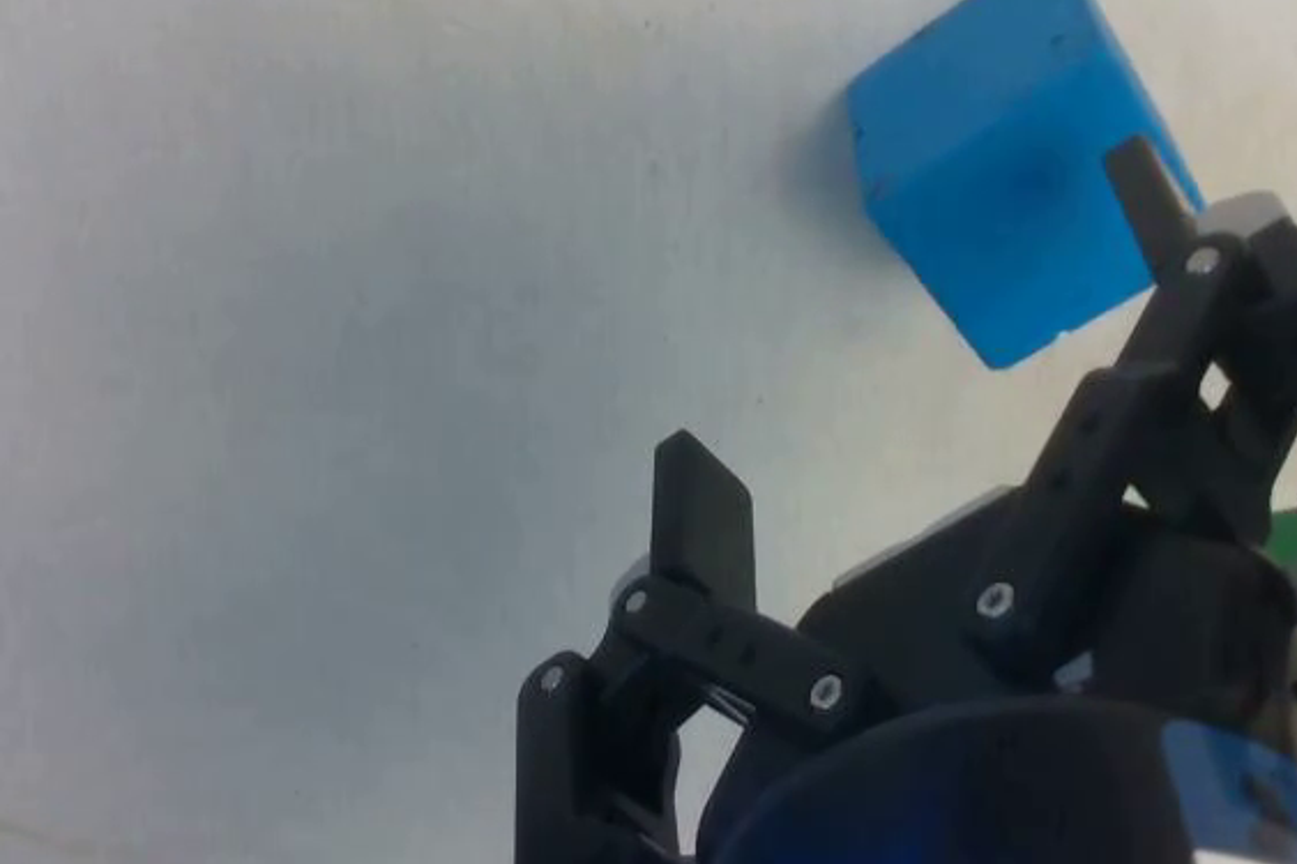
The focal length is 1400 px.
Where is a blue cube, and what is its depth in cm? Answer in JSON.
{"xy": [984, 120], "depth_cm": 24.6}
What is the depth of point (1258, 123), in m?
0.298
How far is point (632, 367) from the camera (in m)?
0.341
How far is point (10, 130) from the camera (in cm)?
30.1
